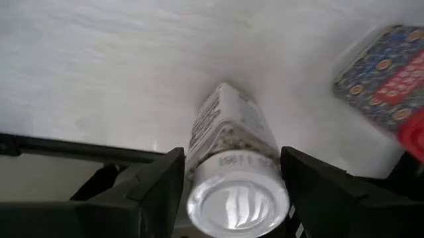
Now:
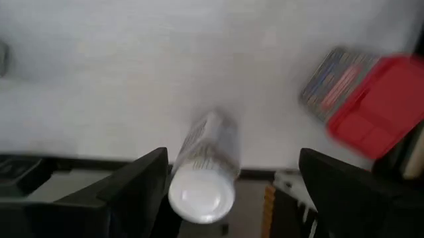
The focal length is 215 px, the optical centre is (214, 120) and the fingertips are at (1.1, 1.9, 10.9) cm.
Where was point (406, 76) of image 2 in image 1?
out of view
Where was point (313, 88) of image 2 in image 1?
[360, 74]
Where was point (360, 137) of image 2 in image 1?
out of view
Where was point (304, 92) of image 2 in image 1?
[343, 78]
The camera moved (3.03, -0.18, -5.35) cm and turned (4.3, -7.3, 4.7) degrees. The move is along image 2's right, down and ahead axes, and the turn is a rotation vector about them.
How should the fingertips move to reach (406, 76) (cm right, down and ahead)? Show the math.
Match in image 1: out of view, so can't triangulate
Estimated depth ≈ 12.7 cm
Right of the camera ≈ 11.5 cm
Down from the camera ≈ -2.6 cm
Offset = (right, down, depth) − fingertips = (11.5, -2.6, 12.7) − (1.1, 1.9, 10.9) = (10.4, -4.5, 1.8) cm
Between the fingers? no
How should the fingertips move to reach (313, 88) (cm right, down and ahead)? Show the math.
Match in image 1: (360, 74)
Lens distortion: small
With the camera's turn undone = (360, 74) rotated by (-4.3, 7.3, -4.7) degrees = (397, 73)
Shift in x = 397 − 313 = 84 px
Pixels from centre = 397 − 214 = 183 px
Depth = (focal length × move right − pixels from centre × move ahead) / shift = (215 × 3.03 − 183 × (-5.35)) / 84 = (651.45 − (-979.05)) / 84 = 1630.5 / 84 = 19.4 cm
Right of the camera = (x − centre x) × depth / focal length = (313 − 214) × 19.4 / 215 = 8.9 cm
Down from the camera = (y − centre y) × depth / focal length = (88 − 120) × 19.4 / 215 = -2.9 cm
Offset = (right, down, depth) − fingertips = (8.9, -2.9, 19.4) − (1.1, 1.9, 10.9) = (7.8, -4.8, 8.5) cm
Between the fingers? no
